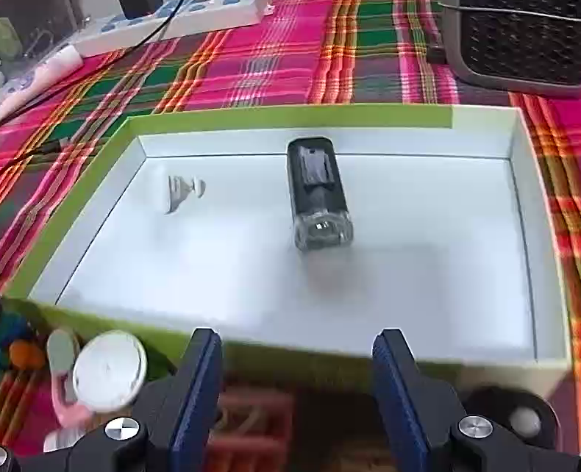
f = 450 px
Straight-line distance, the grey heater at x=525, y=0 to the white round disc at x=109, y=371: 29.8 cm.
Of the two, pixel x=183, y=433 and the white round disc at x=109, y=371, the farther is the white round disc at x=109, y=371.
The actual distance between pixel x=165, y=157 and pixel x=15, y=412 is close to 18.8 cm.
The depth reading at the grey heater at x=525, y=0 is 22.3 cm.
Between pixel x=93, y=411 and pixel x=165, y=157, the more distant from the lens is pixel x=165, y=157.
